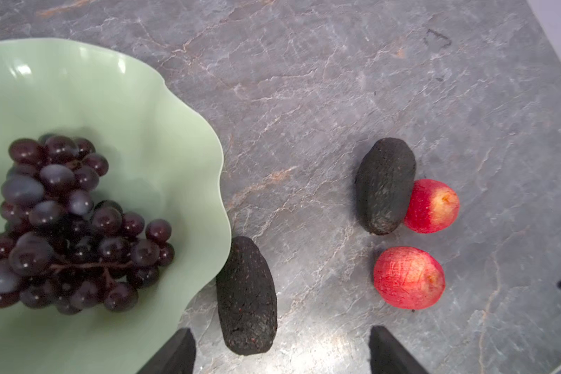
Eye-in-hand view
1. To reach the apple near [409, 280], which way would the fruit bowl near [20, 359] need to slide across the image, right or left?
right
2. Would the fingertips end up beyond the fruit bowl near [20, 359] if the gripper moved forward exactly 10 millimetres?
no
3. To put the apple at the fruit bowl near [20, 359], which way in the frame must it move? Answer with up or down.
down
